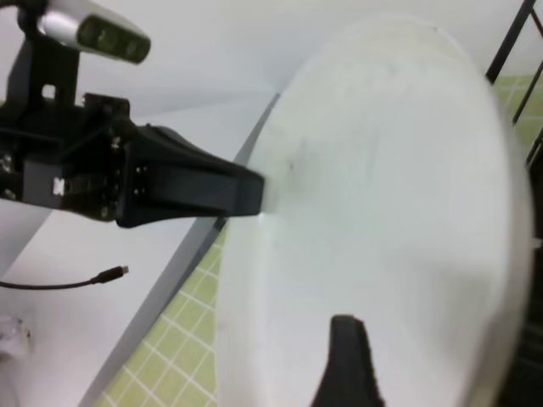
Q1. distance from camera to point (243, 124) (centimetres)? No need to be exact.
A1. 84 centimetres.

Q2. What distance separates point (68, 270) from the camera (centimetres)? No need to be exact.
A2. 95 centimetres.

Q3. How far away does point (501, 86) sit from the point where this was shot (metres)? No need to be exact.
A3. 0.55 metres.

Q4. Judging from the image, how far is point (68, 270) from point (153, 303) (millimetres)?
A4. 284 millimetres.

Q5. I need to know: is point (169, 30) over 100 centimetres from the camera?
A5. No.

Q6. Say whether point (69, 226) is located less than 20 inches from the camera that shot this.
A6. No.

